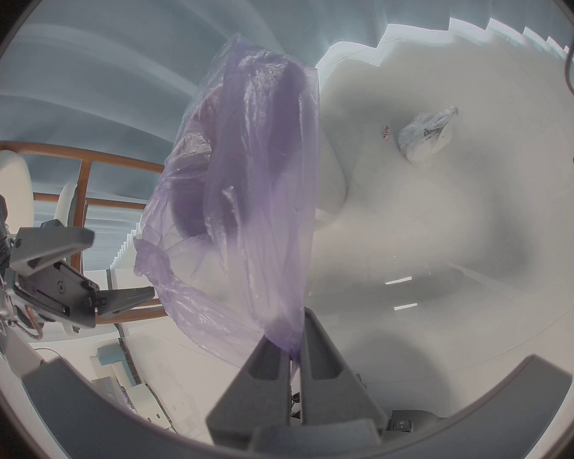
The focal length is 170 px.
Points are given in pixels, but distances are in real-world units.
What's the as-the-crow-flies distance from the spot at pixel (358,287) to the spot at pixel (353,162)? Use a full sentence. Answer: Taking depth into account, the spot at pixel (358,287) and the spot at pixel (353,162) are 24.1 centimeters apart.
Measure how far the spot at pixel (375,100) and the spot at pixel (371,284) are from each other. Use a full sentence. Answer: The real-world distance between the spot at pixel (375,100) and the spot at pixel (371,284) is approximately 38.7 centimeters.
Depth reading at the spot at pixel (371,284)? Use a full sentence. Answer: The z-distance from the camera to the spot at pixel (371,284) is 26.7 centimeters.
